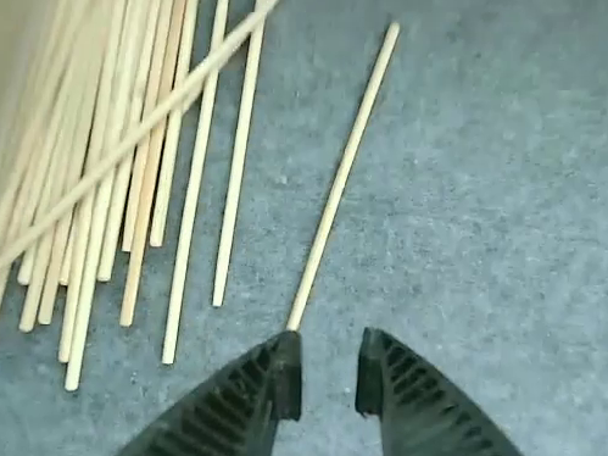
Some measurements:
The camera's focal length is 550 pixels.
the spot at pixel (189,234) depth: 11 inches.
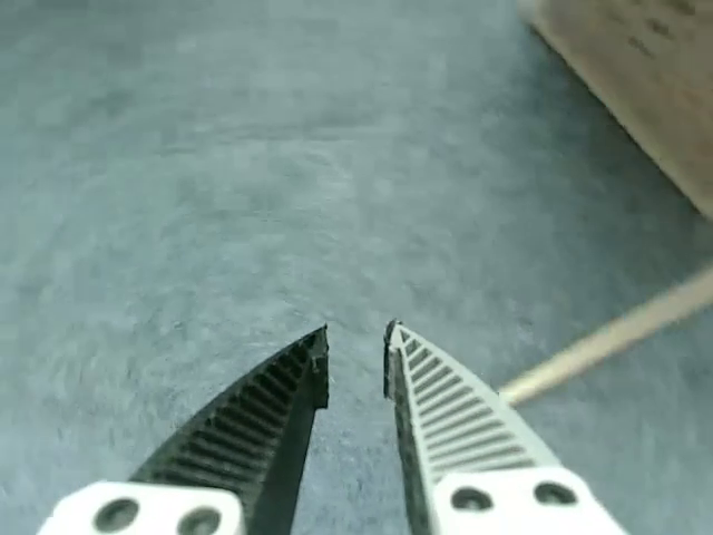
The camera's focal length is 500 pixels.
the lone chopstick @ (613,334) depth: 8 inches.
